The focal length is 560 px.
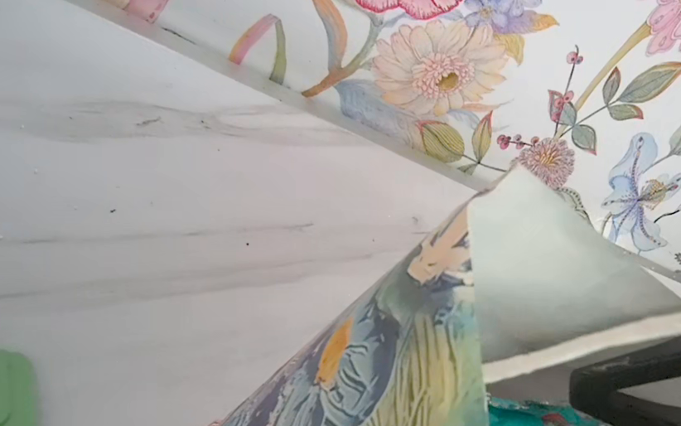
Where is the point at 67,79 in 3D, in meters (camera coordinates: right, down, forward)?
(-0.182, -0.082, 0.465)

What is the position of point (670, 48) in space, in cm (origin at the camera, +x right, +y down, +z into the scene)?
(35.8, -16.8, 57.3)

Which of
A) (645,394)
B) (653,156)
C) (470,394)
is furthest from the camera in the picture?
(653,156)

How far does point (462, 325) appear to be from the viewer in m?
0.116

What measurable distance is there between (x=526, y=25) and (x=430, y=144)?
0.534 feet

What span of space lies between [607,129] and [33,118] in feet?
1.850

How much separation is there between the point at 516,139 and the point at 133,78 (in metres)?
0.399

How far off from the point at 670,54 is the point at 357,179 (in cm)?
36.8

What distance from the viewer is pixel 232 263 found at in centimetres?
43.3

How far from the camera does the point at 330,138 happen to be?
1.860ft

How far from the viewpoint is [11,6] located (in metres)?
0.481

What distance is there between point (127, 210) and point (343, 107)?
0.274 metres

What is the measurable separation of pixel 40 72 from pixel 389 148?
0.306 m

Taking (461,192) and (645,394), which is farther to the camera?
(461,192)

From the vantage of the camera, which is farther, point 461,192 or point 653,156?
point 653,156

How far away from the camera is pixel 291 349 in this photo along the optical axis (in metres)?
0.411

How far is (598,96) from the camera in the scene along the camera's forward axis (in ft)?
2.030

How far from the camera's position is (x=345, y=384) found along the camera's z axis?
5.56 inches

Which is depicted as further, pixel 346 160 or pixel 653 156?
pixel 653 156

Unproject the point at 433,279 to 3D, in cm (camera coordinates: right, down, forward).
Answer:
(2.3, 1.5, 13.2)

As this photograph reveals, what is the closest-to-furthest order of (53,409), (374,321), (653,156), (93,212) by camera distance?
(374,321), (53,409), (93,212), (653,156)

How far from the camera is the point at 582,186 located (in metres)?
0.718

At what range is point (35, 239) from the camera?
38.2 cm
